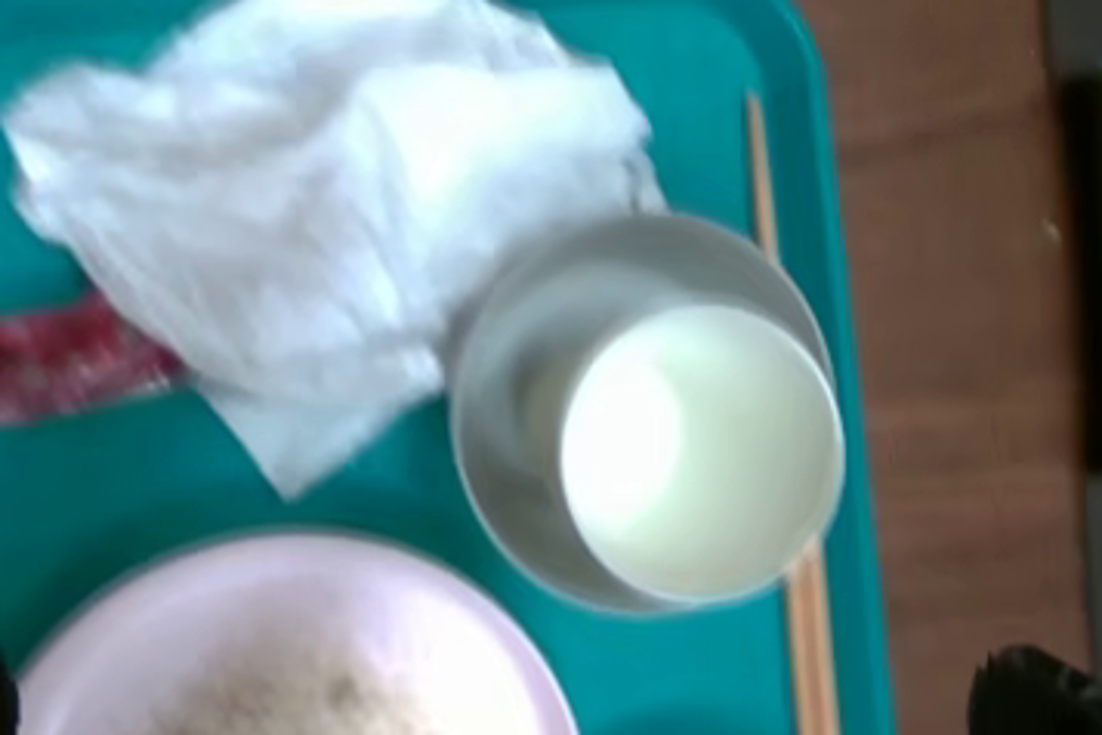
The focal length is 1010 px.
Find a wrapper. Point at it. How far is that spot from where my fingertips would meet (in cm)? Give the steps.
Where the fingertips would meet: pixel (487, 684), depth ~ 9.5 cm
Wrapper: pixel (50, 359), depth ~ 29.6 cm
Ahead = object depth - fingertip depth = 29.6 - 9.5 = 20.1 cm
Right of the fingertips ~ -13.1 cm
Down from the fingertips ~ -2.5 cm
Total distance = sqrt(ahead**2 + right**2 + down**2) = sqrt(20.1**2 + (-13.1)**2 + (-2.5)**2) = 24.1 cm
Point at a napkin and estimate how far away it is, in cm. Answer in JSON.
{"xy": [316, 205], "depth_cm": 31.3}
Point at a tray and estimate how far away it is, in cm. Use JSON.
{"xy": [696, 35], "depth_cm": 34.6}
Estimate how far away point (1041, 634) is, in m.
0.38
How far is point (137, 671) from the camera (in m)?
0.31
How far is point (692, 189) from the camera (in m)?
0.35
